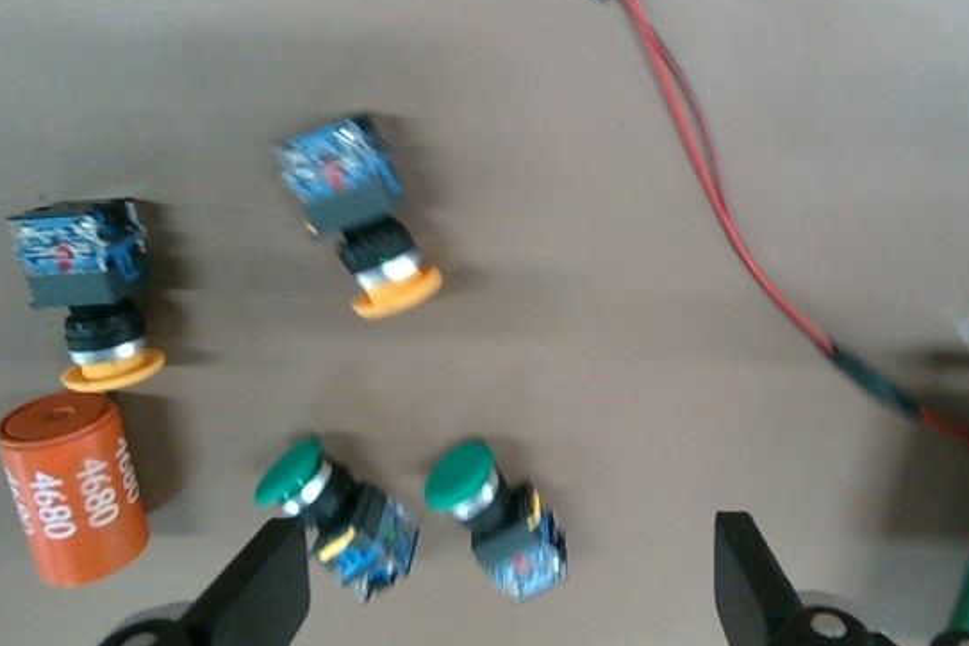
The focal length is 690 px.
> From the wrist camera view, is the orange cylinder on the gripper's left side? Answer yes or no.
yes
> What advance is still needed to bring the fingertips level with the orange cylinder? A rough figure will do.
about 0.13 m
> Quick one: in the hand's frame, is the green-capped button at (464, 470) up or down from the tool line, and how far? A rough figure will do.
down: 0.05 m
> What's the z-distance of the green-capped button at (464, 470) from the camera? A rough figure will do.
about 0.33 m
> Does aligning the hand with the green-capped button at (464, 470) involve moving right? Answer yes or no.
no
